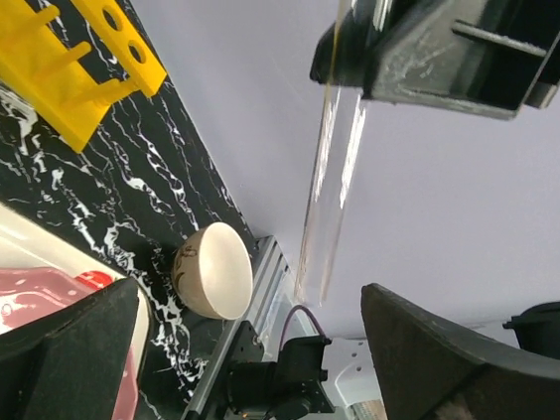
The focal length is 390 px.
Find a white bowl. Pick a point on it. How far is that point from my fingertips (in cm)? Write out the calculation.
Where the fingertips would meet: at (250, 292), depth ≈ 14.9 cm
White bowl: at (212, 267), depth ≈ 48.1 cm
Ahead = object depth - fingertip depth = 48.1 - 14.9 = 33.2 cm
Right of the fingertips ≈ -5.1 cm
Down from the fingertips ≈ 1.2 cm
Total distance = √(ahead² + right² + down²) = √(33.2² + (-5.1)² + 1.2²) = 33.6 cm
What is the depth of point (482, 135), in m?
0.557
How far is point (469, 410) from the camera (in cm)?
7.9
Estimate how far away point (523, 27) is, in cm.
13.7
